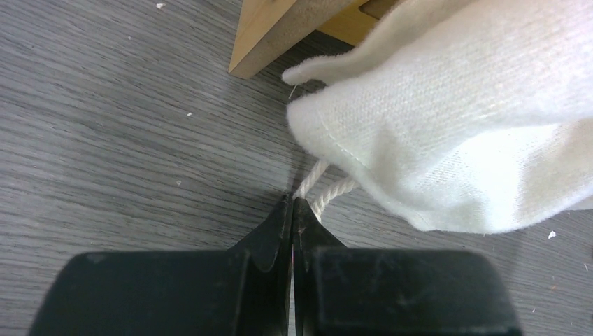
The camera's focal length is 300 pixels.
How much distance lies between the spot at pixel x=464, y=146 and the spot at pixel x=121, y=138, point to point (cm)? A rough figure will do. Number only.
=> 12
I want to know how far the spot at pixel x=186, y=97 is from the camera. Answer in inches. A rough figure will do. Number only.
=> 5
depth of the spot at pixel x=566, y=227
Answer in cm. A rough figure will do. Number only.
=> 25
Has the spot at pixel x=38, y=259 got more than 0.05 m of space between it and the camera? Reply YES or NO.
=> YES
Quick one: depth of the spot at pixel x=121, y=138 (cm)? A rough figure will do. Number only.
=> 12
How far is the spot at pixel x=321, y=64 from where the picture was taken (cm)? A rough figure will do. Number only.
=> 9
